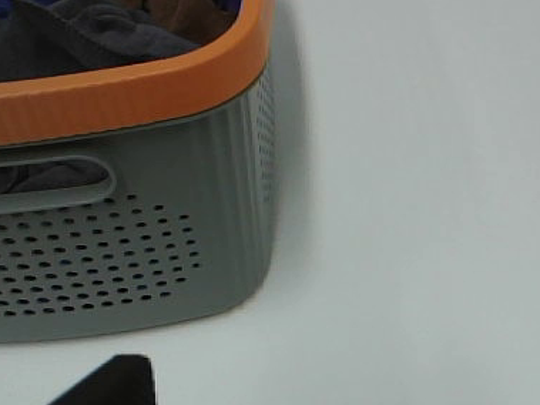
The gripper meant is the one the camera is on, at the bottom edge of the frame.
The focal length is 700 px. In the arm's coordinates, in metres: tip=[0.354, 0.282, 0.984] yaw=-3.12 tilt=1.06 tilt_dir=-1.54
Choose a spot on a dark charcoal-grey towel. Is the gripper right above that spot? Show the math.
Dark charcoal-grey towel: pixel (52, 27)
Where the gripper would land: below the picture
Error right in the picture ≈ -0.184 m
Error up in the picture ≈ 0.295 m
Picture right, in the arm's axes = (cos(yaw), sin(yaw)) = (cos(-3.12), sin(-3.12)) = (-1.000, -0.022)
Picture up, in the arm's axes = (-sin(yaw), cos(yaw)) = (0.022, -1.000)
Move = error right * picture right + error up * picture up = -0.184 * (-1.000, -0.022) + 0.295 * (0.022, -1.000) = (0.190, -0.291) m
Target = tip + move = (0.354, 0.282) + (0.190, -0.291) = (0.544, -0.009) m
Distance to move = sqrt(0.190^2 + (-0.291)^2) = 0.348 m
Lined up (within 0.02 m)? 0.348 >= 0.02, so no
